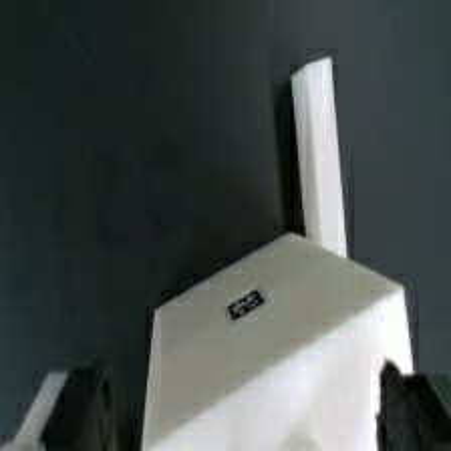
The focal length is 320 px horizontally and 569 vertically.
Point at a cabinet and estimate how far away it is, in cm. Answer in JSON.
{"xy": [282, 333], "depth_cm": 15.0}
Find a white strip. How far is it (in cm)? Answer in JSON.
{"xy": [315, 152], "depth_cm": 24.4}
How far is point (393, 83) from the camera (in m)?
0.286
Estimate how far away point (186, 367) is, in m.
0.162
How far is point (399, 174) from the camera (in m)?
0.291
